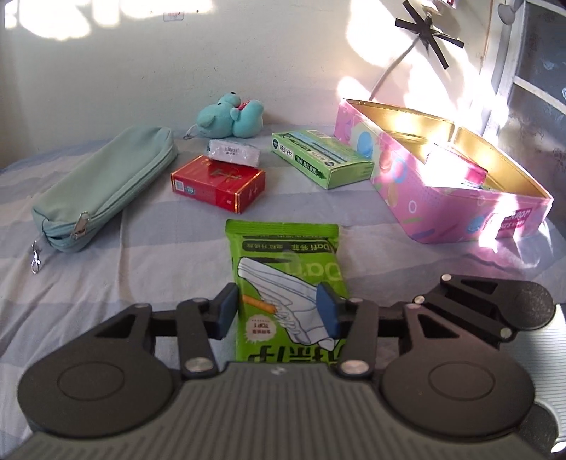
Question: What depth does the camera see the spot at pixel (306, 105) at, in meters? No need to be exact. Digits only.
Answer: 0.48

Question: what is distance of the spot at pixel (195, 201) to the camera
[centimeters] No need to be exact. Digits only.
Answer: 27

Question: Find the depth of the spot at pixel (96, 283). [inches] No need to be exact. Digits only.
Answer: 7

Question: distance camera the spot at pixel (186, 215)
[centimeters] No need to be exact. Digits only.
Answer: 25

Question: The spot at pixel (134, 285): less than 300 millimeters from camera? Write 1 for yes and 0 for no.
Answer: 1

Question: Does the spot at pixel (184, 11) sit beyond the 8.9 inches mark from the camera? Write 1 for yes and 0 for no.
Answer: 1

